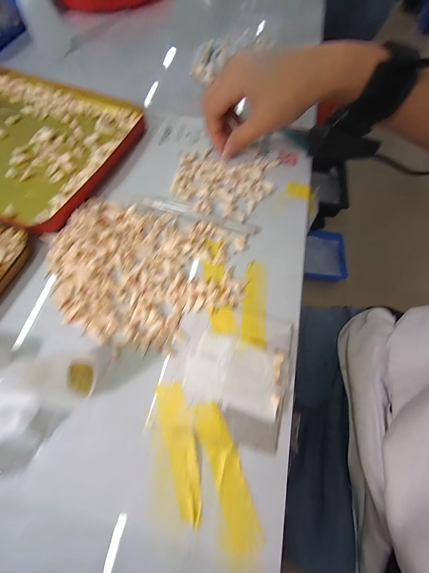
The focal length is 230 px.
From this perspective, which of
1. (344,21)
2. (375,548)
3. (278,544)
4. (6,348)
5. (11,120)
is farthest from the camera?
(344,21)

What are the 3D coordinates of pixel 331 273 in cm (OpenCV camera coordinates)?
(51.2, -5.5, 98.3)

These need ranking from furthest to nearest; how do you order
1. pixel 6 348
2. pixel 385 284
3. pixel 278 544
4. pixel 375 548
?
pixel 385 284 > pixel 375 548 > pixel 6 348 > pixel 278 544

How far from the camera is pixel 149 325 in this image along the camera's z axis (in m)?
0.183

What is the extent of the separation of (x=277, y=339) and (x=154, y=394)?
0.337ft

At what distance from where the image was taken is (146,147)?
0.268 metres

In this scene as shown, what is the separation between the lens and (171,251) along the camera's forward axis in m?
0.210

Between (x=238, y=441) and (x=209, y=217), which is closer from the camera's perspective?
(x=238, y=441)

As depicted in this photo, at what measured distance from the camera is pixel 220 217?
22.5 cm

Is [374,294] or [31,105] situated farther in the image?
[374,294]

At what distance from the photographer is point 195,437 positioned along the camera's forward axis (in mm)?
154

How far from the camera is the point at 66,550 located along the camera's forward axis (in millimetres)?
136

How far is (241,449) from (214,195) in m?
0.225

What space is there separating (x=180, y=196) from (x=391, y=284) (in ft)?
5.384

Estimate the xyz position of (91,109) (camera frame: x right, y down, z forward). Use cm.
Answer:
(-15.7, -22.6, 28.8)

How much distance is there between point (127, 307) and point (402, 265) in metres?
1.662

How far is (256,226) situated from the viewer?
22.3 cm

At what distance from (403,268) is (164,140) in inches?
63.01

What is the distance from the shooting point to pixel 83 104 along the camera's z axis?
29.0 centimetres

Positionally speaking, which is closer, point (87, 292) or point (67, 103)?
point (87, 292)

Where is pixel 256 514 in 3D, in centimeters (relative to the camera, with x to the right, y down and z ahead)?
(2.7, 14.4, 14.3)

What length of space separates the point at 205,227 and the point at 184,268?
0.047 m

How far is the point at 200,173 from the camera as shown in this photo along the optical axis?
9.85 inches
